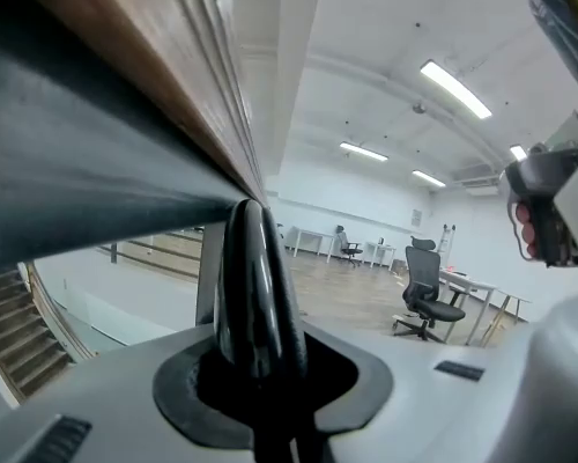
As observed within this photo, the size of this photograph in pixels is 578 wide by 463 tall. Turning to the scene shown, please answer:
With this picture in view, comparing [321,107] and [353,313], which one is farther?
[321,107]

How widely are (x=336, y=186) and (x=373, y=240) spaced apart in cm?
214.6

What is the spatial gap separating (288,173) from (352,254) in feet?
10.108

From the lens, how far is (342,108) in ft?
10.647

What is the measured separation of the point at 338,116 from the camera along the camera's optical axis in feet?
11.634

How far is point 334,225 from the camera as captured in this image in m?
5.470

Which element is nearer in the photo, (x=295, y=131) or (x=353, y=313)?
(x=353, y=313)

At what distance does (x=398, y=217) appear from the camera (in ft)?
18.265

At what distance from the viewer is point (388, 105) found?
2.796 meters

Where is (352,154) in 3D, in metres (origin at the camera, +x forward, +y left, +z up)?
(5.093, -1.971, 2.361)

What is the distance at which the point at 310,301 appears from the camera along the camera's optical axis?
2182mm

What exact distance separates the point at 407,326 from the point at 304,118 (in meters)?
4.493

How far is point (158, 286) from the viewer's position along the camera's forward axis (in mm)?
1538

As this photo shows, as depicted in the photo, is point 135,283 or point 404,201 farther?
point 404,201

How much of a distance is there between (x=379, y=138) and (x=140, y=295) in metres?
5.613

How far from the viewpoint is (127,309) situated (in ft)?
4.371

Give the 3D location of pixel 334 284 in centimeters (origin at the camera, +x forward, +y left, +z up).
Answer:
(306.8, -83.4, -94.3)
